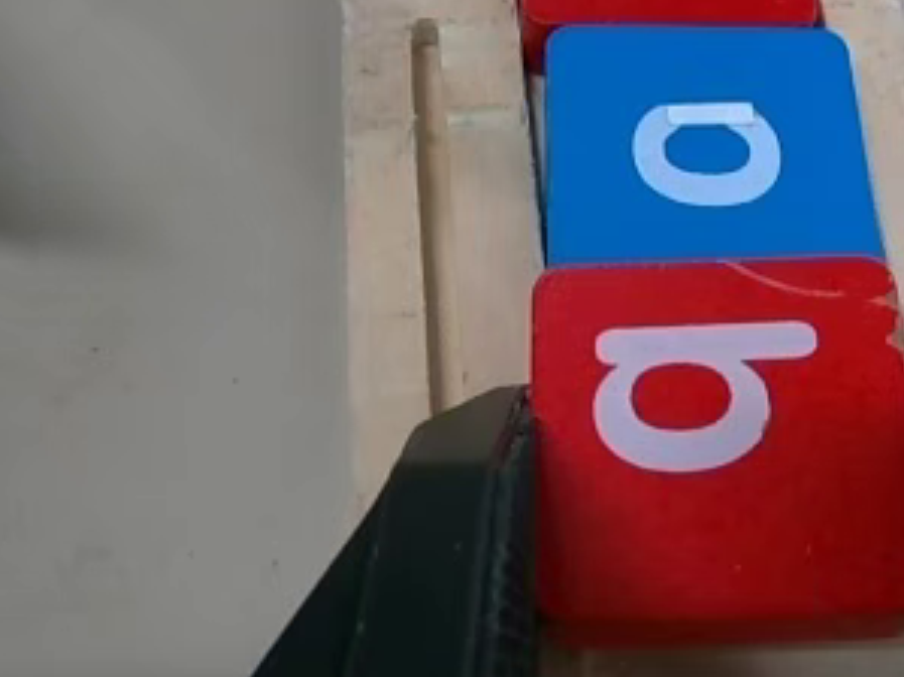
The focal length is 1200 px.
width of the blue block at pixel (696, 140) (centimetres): 2.8
